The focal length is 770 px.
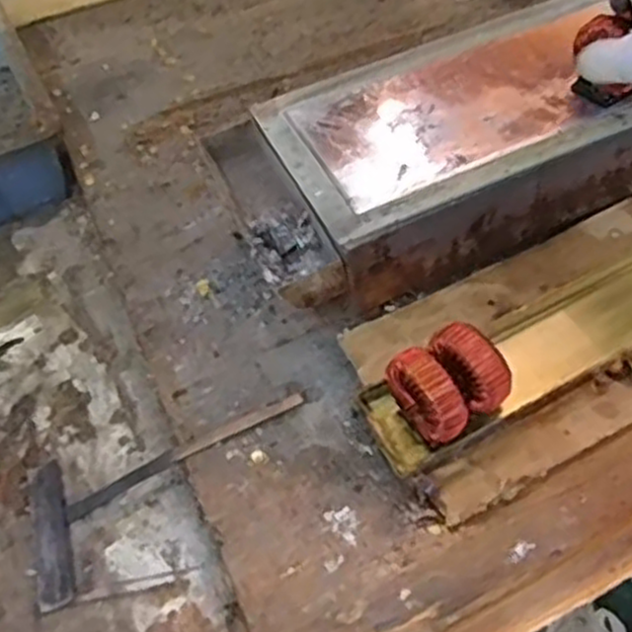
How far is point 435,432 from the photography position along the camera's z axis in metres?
0.428

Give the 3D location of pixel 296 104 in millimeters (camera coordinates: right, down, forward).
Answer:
(-14, -157, 555)

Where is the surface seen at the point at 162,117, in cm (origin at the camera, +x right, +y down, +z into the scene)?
(-14.0, -18.4, 70.0)

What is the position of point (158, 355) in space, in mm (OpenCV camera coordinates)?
(-106, 25, 537)

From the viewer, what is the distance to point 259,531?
445 mm

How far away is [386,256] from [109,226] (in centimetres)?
25.0

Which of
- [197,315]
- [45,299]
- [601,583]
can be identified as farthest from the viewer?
[45,299]

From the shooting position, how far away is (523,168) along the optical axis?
477mm

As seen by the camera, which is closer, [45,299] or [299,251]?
[299,251]

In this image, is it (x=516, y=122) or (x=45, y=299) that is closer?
(x=516, y=122)

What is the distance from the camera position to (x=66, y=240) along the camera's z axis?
25.44 inches

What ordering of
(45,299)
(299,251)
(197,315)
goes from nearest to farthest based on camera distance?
(299,251) → (197,315) → (45,299)

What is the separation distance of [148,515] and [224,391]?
8.5 centimetres

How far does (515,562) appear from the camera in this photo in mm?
415

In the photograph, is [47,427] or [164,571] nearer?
[164,571]

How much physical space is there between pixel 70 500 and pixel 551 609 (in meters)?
0.289

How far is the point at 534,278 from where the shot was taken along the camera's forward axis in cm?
52.2

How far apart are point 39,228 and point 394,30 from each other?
390mm

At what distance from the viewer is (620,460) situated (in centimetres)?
43.7

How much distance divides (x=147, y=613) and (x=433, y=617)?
15.8 cm

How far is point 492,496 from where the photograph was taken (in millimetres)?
431

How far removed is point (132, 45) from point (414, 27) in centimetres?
29.5

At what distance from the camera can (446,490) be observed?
1.430 feet
